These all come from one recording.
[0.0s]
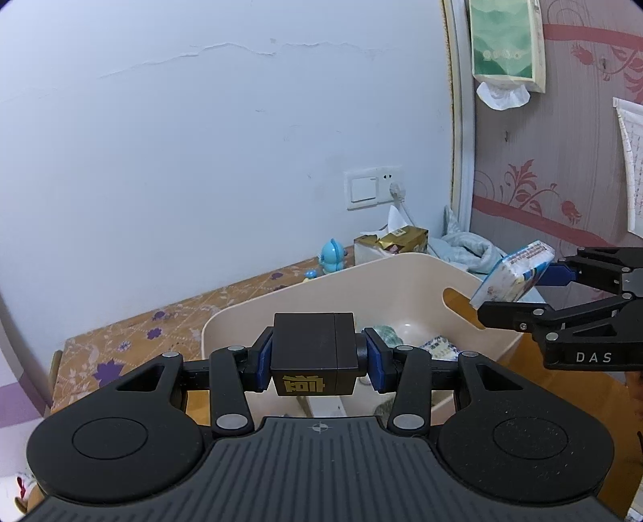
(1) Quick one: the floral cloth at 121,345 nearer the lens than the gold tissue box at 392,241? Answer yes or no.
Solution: Yes.
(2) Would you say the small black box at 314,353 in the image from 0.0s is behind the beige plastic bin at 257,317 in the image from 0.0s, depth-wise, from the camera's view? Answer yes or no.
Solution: No.
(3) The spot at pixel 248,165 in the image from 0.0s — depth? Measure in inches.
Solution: About 20.8 inches.
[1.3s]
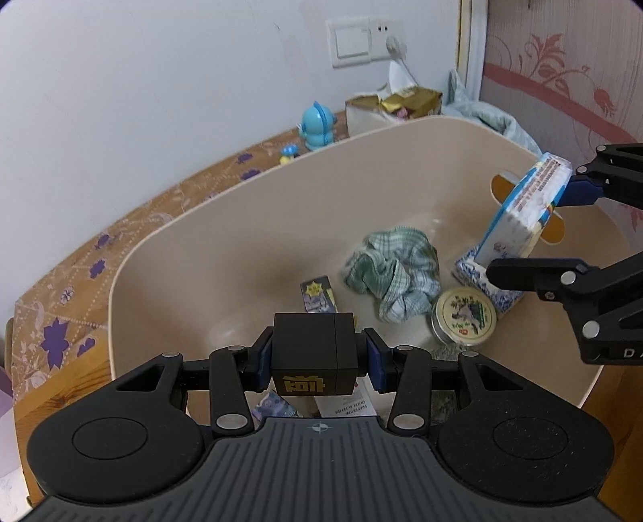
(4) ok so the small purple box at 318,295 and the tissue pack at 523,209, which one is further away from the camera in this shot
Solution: The small purple box.
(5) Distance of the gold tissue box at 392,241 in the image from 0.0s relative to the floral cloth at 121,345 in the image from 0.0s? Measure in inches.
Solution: About 21.0 inches.
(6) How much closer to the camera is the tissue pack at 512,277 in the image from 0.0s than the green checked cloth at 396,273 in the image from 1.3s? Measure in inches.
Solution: 2.2 inches.
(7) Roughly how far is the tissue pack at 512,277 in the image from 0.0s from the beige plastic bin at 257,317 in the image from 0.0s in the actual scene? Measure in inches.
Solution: About 10.2 inches.
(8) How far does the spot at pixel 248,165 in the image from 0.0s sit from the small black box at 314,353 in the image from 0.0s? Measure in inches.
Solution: About 18.9 inches.
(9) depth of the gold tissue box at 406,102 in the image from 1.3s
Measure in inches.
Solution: About 14.1 inches.
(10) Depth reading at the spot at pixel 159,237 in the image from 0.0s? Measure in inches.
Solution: About 19.3 inches.
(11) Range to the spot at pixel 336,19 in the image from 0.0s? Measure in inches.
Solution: About 18.9 inches.
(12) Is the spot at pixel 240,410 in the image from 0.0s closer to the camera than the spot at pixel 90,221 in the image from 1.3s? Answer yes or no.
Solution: Yes.
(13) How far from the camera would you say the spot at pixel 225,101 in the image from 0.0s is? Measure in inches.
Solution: About 18.0 inches.
